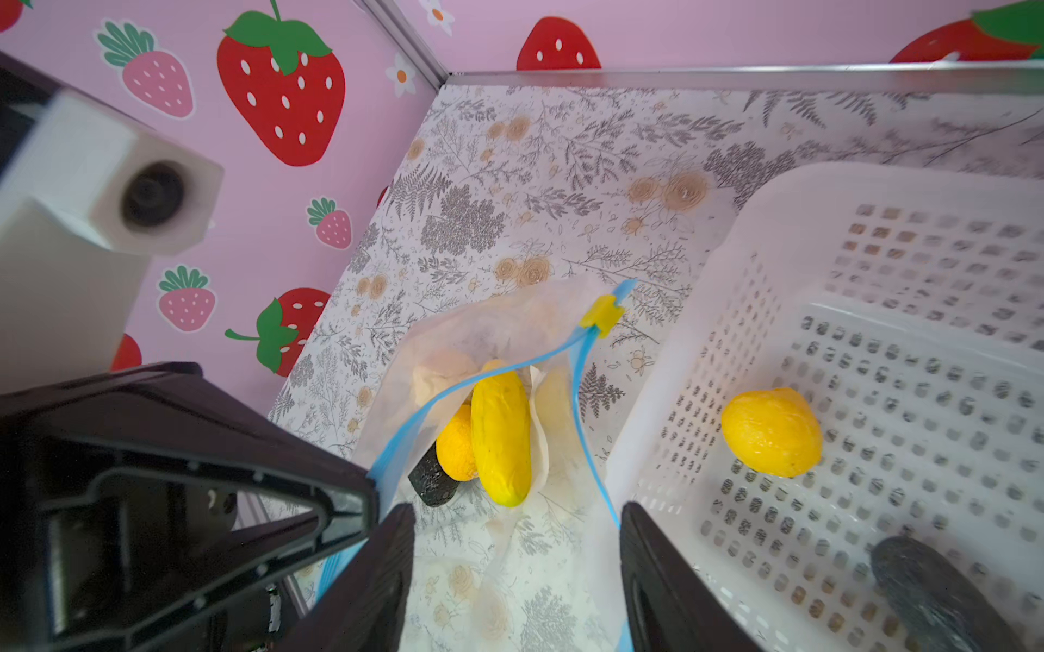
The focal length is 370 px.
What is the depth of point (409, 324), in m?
0.513
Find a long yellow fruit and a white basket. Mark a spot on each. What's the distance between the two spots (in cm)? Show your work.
Long yellow fruit: pixel (498, 399), depth ≈ 29.6 cm
White basket: pixel (868, 293), depth ≈ 24.2 cm
Offset in the image plane ≈ 25.9 cm
Depth offset = 29.6 − 24.2 = 5.4 cm
Total distance = √(offset in the image plane² + depth offset²) = √(25.9² + 5.4²) = 26.5 cm
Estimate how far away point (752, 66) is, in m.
0.369
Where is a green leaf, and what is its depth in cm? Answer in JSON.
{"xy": [269, 356], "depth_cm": 66.7}
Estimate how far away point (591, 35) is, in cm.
45.0
